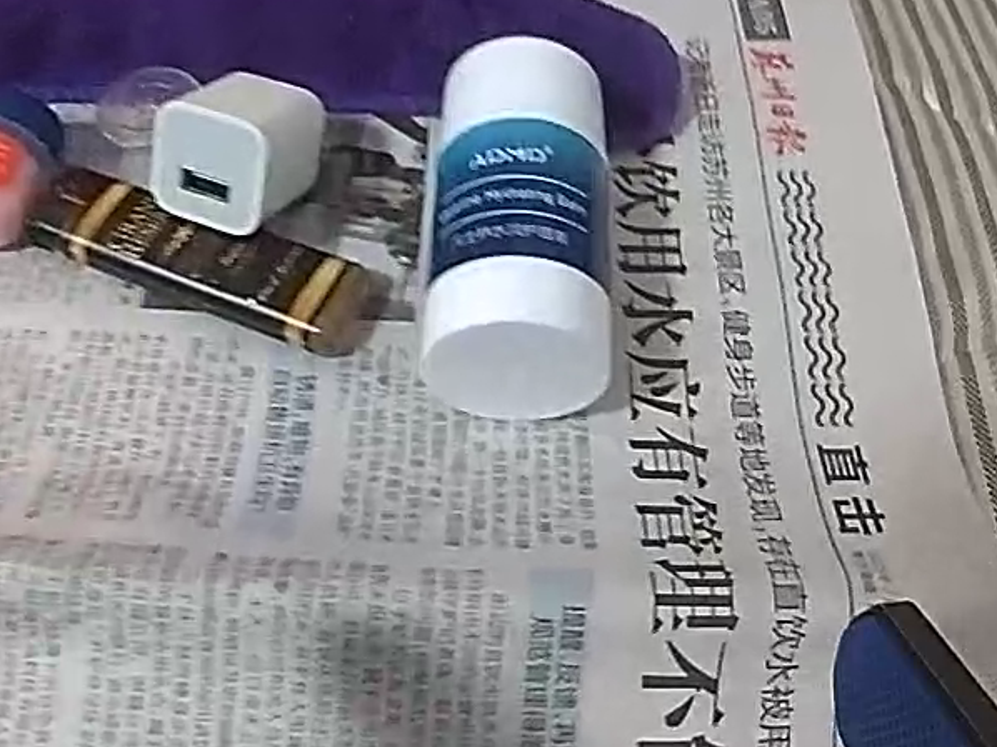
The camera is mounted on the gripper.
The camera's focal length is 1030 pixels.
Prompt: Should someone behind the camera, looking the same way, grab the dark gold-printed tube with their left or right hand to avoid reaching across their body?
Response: left

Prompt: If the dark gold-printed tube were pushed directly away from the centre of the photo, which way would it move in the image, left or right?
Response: left

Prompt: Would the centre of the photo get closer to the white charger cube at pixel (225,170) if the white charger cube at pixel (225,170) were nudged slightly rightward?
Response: yes

